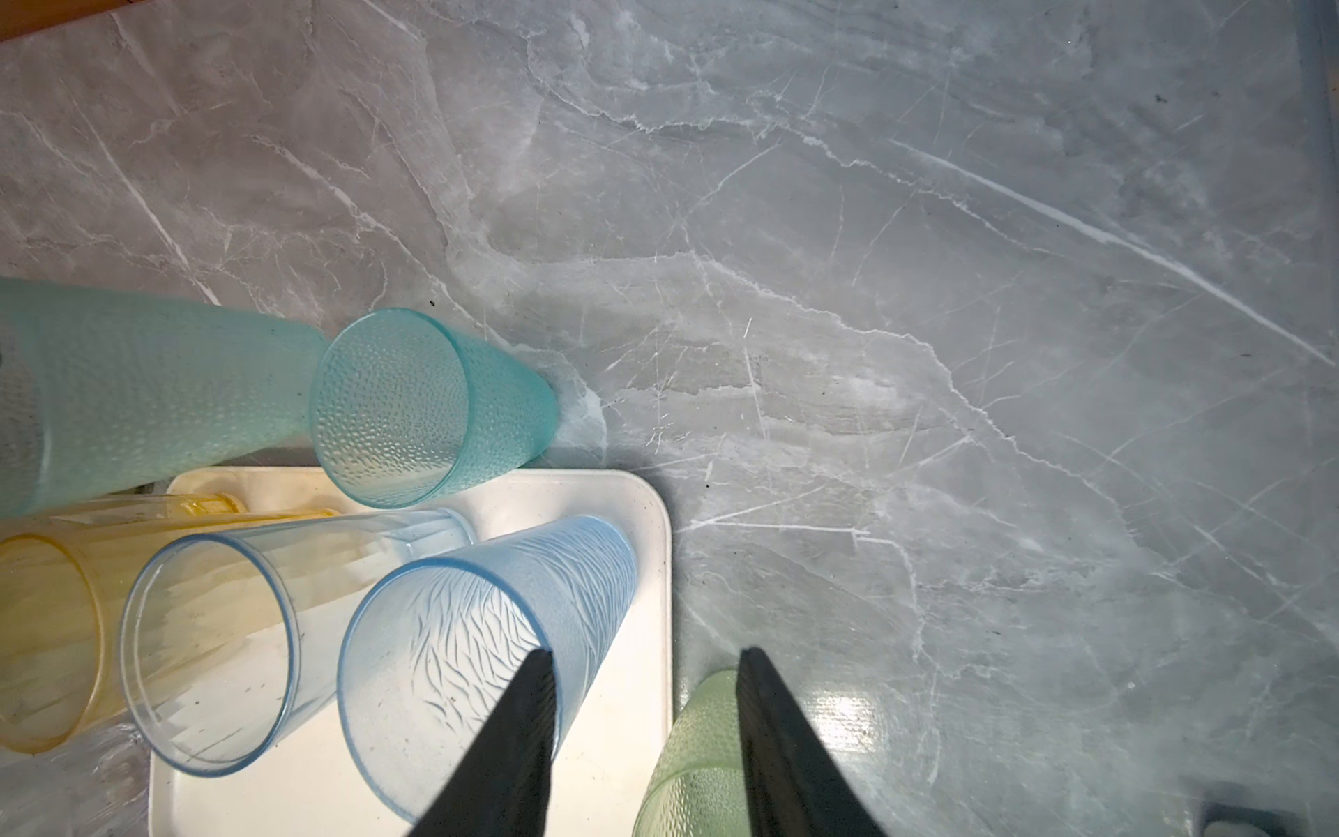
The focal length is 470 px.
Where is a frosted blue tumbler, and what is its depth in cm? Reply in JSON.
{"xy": [434, 413], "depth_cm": 19.3}
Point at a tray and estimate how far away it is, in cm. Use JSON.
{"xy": [304, 792], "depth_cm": 32.6}
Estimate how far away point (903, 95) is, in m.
0.27
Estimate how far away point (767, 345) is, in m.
0.28
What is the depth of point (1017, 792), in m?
0.24
